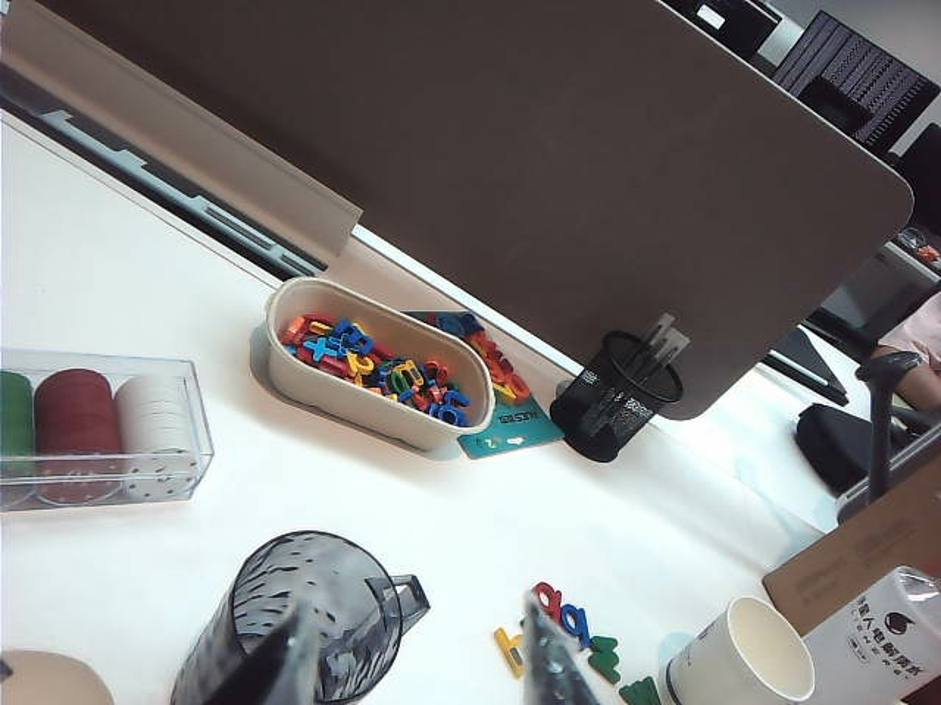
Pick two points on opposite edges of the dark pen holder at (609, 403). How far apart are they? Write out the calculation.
Physical size ≈ 10.1 cm
Opposite edges: (572, 447), (641, 368)
Apparent size = √((641 − 572)² + (447 − 368)²) = 105 px
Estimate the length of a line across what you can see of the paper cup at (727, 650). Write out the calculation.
Physical size ≈ 8.3 cm
Opposite edges: (682, 650), (806, 650)
Apparent size = 806 − 682 = 124 px
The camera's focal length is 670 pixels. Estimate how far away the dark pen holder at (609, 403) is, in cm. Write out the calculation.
Distance from the camera = focal length × physical size / apparent size = 670 × 10.1 / 105 = 64.4 cm
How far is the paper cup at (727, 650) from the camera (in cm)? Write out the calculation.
Distance from the camera = focal length × physical size / apparent size = 670 × 8.3 / 124 = 44.8 cm
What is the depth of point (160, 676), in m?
0.324
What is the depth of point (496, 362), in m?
0.664
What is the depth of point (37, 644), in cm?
30.6
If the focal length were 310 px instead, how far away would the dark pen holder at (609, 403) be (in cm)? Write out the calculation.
Distance from the camera = focal length × physical size / apparent size = 310 × 10.1 / 105 = 29.8 cm
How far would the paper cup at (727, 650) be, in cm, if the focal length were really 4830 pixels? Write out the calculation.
Distance from the camera = focal length × physical size / apparent size = 4830 × 8.3 / 124 = 323.3 cm
